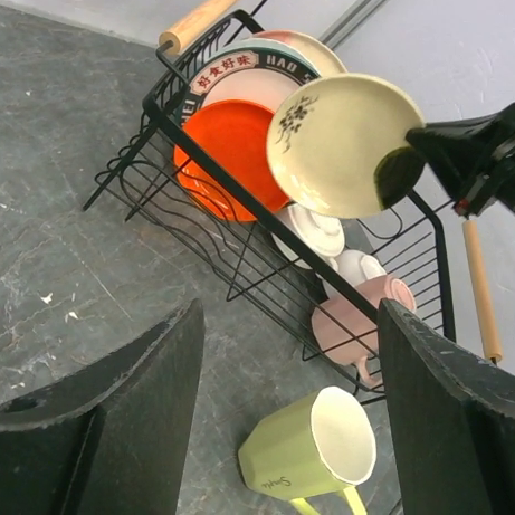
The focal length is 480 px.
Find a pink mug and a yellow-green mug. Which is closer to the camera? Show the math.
Pink mug: at (385, 286), depth ≈ 55.5 cm
Yellow-green mug: at (307, 454), depth ≈ 38.7 cm
Compare the depths: 38.7 < 55.5
Answer: yellow-green mug
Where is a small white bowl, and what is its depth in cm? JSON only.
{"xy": [317, 229], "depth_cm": 62.9}
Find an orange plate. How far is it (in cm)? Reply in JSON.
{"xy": [228, 124], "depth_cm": 55.2}
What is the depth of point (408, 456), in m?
0.108
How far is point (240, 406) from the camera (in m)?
0.494
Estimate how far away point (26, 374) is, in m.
0.364
